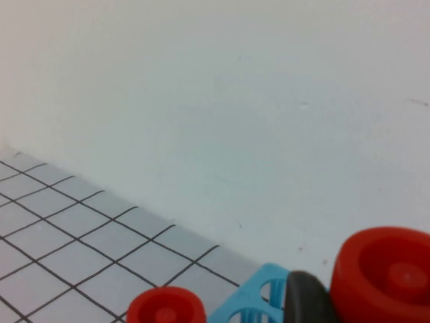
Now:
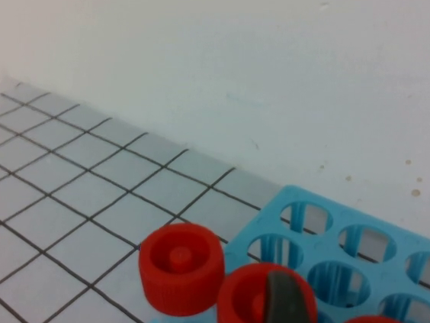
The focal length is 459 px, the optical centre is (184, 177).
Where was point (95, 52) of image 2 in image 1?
[95, 129]
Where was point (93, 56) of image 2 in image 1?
[92, 133]
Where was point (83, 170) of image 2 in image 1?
[72, 239]
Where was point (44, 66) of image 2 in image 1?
[45, 138]
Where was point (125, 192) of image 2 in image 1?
[111, 262]
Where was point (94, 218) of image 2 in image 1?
[78, 287]
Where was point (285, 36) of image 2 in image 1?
[269, 128]
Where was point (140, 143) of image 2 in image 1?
[129, 215]
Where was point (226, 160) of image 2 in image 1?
[210, 238]
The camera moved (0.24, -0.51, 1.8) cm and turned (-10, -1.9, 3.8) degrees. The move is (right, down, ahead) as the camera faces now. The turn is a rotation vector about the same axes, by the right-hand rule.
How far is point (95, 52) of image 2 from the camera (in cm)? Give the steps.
Same point in image 1: (95, 129)
Lens distortion: small
With the camera's turn undone = (95, 129) rotated by (10, 1.9, -3.8) degrees = (102, 52)
Shift in x = 102 - 95 = 7 px, too small to triangulate
Depth by eye ≈ 38.9 cm
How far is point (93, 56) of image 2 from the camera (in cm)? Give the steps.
Same point in image 1: (92, 133)
Lens distortion: small
With the camera's turn undone = (92, 133) rotated by (10, 1.9, -3.8) degrees = (100, 56)
Shift in x = 100 - 93 = 7 px, too small to triangulate
Depth by eye ≈ 39.3 cm
